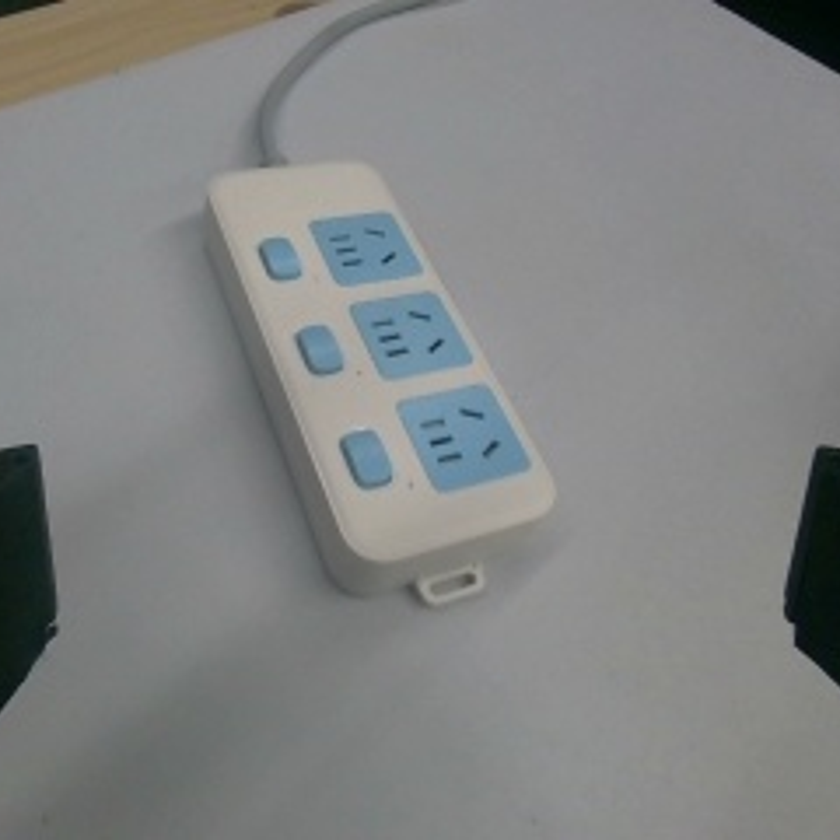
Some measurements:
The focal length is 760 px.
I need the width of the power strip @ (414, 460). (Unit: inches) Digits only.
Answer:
2.9
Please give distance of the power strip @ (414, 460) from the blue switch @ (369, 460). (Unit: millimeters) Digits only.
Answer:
14
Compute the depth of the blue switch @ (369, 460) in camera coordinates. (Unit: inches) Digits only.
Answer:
9.0
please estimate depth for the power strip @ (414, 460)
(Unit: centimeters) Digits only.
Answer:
23.1
